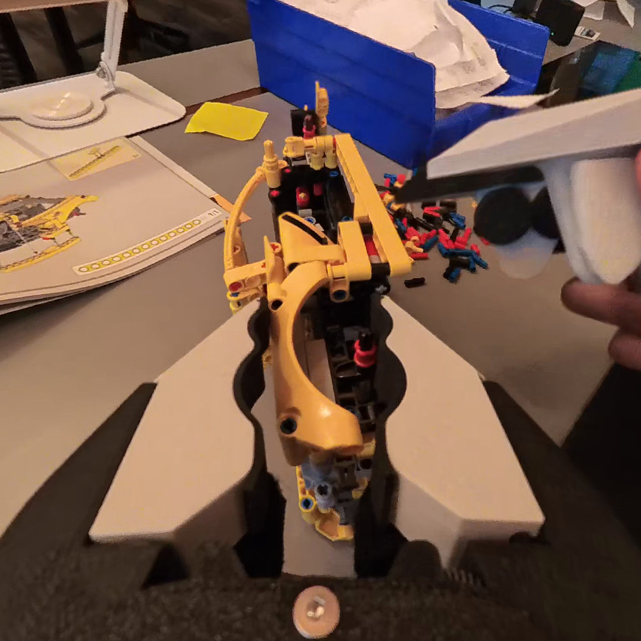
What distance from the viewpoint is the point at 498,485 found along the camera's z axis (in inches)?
2.69

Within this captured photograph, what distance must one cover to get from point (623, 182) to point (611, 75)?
77.8 centimetres

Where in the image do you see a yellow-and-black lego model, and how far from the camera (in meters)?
[317, 324], 0.153 meters

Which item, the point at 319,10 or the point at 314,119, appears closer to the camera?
the point at 314,119

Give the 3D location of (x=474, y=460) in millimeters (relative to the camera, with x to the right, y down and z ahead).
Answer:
(29, 26, 73)

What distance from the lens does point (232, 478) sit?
0.070 m

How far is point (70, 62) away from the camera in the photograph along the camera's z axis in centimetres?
170.6

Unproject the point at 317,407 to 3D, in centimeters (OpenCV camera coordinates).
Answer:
(-0.1, 2.5, 11.3)

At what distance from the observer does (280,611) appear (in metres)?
0.048

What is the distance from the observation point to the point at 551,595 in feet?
0.173

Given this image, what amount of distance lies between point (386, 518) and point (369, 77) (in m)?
0.430

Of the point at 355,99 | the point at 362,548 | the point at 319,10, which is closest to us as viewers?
the point at 362,548

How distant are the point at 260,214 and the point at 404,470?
0.324 m

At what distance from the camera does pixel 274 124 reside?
0.480m

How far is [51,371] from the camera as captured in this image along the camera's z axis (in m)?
0.246

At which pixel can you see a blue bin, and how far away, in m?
(345, 79), 0.430 m

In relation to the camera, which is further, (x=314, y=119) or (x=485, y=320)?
(x=485, y=320)

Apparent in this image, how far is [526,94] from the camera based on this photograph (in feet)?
1.526

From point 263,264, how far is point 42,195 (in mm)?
293
